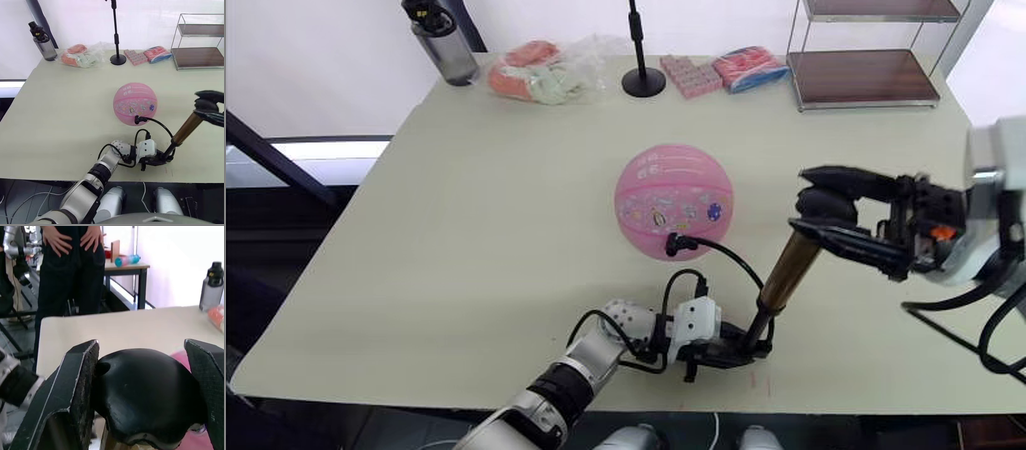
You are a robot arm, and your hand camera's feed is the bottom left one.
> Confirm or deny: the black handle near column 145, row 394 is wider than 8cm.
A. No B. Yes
A
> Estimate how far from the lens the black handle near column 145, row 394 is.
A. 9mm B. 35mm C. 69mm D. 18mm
C
